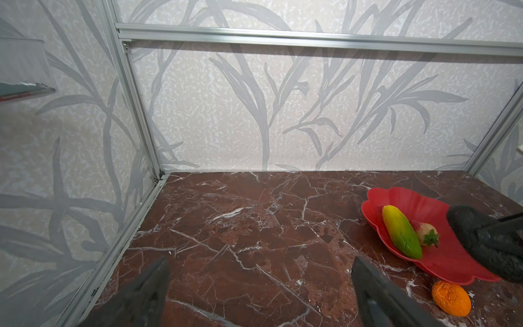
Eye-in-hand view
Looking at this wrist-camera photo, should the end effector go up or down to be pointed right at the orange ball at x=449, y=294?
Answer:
down
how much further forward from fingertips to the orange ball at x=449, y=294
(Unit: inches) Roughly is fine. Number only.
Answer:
5
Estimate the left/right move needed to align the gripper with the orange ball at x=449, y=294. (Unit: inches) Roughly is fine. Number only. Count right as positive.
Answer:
13
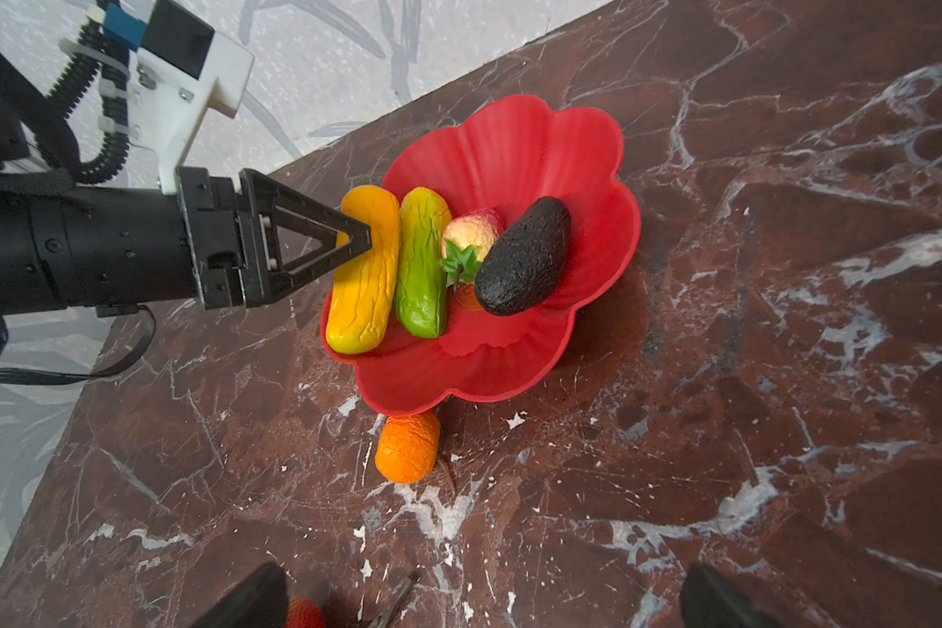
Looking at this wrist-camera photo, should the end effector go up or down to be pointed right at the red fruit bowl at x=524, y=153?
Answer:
up
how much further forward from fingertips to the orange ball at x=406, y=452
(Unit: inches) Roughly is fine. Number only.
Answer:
5
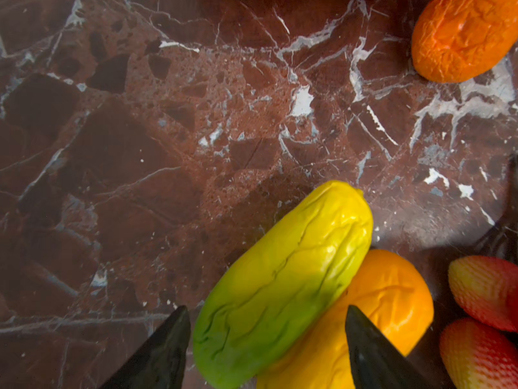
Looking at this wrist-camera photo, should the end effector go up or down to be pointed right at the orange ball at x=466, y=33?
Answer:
up
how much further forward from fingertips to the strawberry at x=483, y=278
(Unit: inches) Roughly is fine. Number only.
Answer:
1
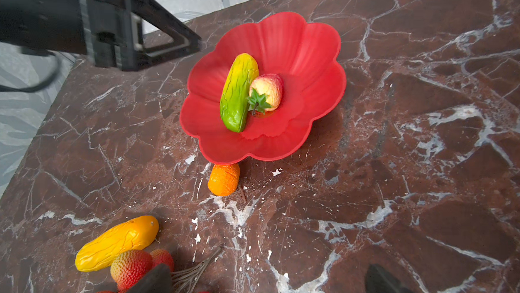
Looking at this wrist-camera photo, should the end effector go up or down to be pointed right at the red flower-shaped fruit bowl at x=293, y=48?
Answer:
up
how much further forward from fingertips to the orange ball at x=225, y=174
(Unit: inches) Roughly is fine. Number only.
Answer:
6
